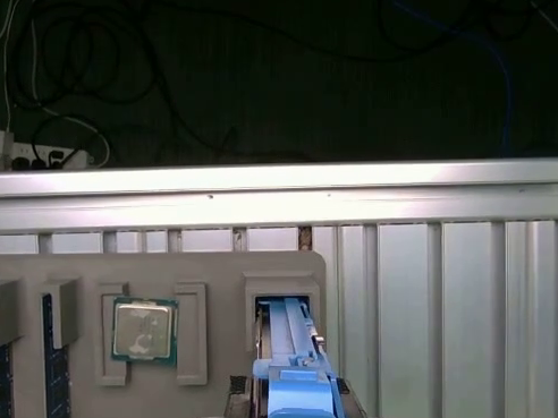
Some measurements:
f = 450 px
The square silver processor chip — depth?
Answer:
255 millimeters
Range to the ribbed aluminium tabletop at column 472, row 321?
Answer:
280 millimeters
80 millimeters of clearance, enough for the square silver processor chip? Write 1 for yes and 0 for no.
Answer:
1
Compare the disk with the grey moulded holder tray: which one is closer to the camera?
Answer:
The disk
